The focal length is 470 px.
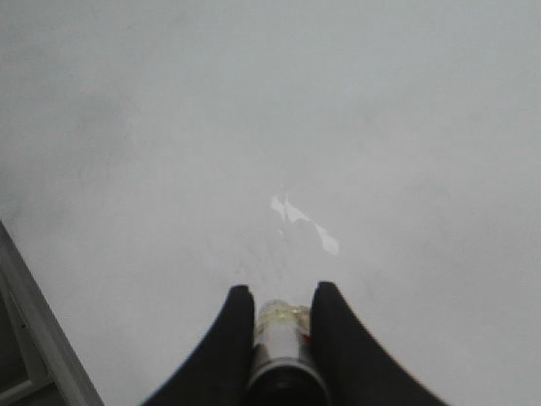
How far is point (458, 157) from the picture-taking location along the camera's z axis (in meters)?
0.216

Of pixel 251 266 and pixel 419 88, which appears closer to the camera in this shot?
pixel 419 88

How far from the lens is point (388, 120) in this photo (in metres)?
0.240

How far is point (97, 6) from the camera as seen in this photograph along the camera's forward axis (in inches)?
17.07

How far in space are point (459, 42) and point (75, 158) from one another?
0.954 ft

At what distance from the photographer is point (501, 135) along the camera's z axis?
8.20 inches

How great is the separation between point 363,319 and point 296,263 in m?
0.045

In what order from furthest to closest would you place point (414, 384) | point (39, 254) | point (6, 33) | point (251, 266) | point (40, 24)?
point (6, 33) → point (40, 24) → point (39, 254) → point (251, 266) → point (414, 384)

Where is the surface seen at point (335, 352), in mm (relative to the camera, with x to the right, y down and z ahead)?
(11, 26, 82)

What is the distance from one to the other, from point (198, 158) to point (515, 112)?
18.3cm

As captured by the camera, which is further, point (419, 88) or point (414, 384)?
point (419, 88)

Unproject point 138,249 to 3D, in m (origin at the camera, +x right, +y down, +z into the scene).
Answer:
(-0.084, 0.030, 0.308)

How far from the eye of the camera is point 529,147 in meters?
0.201

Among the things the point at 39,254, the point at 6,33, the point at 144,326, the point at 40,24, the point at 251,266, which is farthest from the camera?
the point at 6,33

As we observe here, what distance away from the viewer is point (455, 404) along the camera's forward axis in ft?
0.620

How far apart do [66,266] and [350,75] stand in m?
0.236

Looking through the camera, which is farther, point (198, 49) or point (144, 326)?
point (198, 49)

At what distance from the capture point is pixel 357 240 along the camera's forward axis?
230 millimetres

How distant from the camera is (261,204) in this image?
10.53 inches

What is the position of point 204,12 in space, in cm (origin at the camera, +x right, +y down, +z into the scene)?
(-4.8, -14.0, 34.8)

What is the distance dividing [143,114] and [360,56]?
16.9cm

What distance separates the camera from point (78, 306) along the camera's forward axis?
0.323 metres

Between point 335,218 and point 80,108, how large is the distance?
10.24 inches
